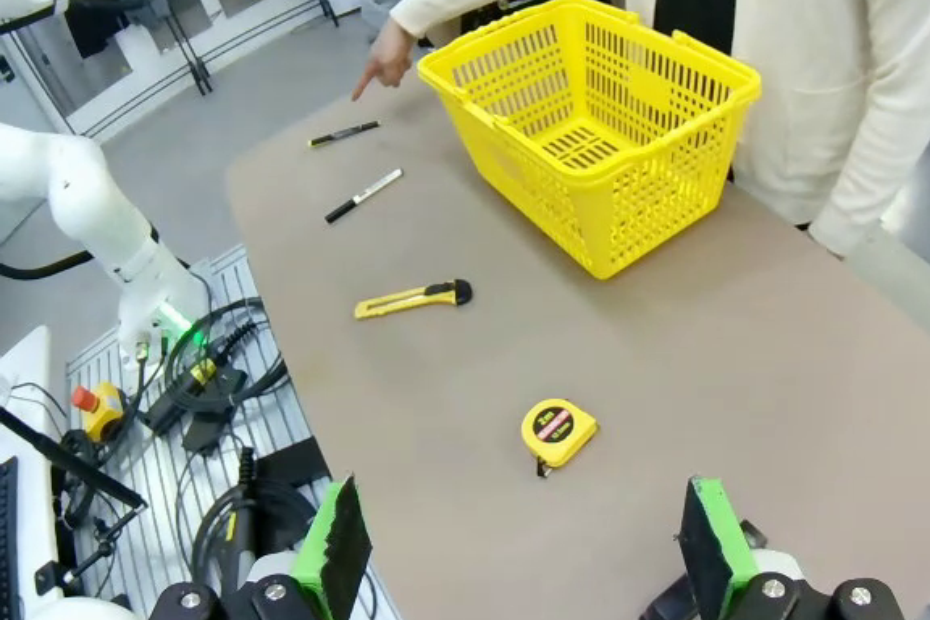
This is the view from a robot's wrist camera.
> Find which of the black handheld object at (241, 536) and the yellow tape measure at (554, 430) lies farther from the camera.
the black handheld object
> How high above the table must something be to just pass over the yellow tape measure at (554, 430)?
~2.4 cm
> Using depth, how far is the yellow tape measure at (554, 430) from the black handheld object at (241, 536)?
~43.1 cm
